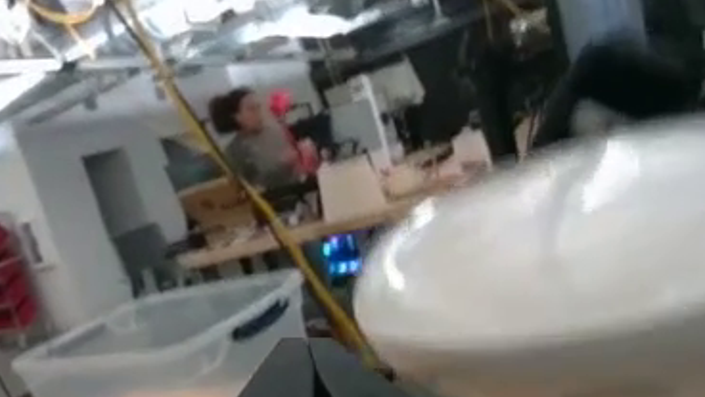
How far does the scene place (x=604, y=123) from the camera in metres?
0.239

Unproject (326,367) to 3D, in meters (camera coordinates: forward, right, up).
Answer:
(0.088, -0.004, -0.024)

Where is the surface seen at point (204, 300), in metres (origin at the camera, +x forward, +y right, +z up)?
(1.080, -0.267, -0.182)

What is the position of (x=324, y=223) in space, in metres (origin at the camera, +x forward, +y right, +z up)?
(2.424, -0.115, -0.099)

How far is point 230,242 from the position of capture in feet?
8.749

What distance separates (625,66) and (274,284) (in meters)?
0.802

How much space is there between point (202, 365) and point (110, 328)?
15.34 inches

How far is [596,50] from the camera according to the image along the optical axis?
0.233m

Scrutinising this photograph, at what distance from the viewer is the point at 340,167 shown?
2453 millimetres

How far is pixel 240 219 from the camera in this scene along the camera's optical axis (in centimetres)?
277.3

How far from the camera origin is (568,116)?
0.242 meters

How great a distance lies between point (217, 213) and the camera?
2.774m

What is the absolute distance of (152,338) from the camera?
1090 millimetres

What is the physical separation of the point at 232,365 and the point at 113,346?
34.1 centimetres

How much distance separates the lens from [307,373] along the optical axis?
0.086 m
